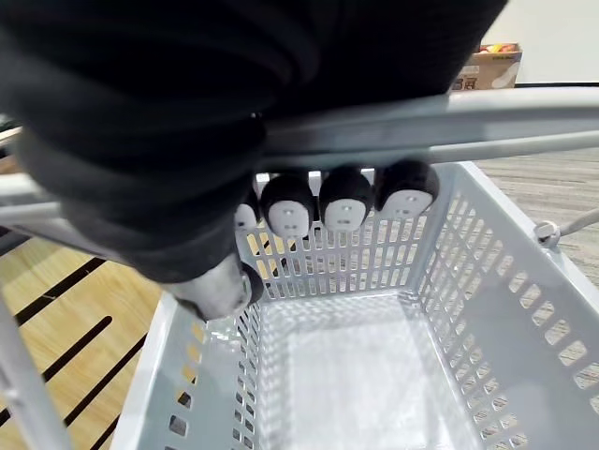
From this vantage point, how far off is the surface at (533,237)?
0.197 metres
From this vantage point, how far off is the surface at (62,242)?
0.092 metres
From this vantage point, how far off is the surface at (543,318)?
0.187 metres
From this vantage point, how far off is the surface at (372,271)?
0.384 metres
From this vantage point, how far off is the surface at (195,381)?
0.202 metres
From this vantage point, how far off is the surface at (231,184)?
0.063 metres
